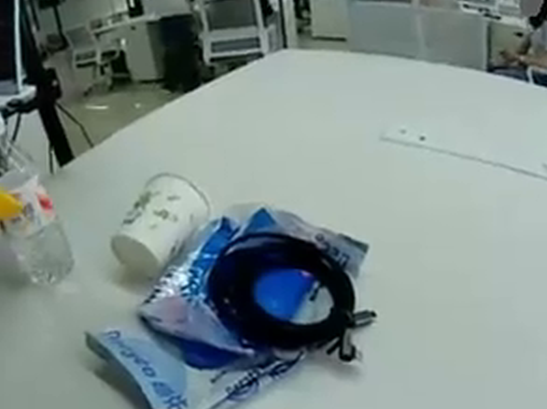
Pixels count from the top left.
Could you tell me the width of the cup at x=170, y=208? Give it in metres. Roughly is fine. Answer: 0.05 m
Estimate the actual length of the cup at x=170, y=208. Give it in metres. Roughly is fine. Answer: 0.10 m
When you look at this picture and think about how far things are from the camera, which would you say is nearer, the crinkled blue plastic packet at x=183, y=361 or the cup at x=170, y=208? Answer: the crinkled blue plastic packet
